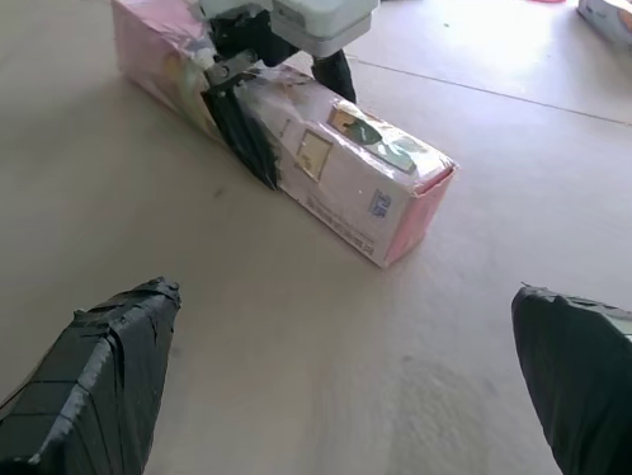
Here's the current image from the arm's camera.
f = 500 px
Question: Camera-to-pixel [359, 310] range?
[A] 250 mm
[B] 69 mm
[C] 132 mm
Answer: A

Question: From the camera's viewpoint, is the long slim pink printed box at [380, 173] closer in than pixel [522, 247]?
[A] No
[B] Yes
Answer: B

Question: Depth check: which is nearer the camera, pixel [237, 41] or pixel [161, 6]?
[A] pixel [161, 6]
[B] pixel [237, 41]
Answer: B

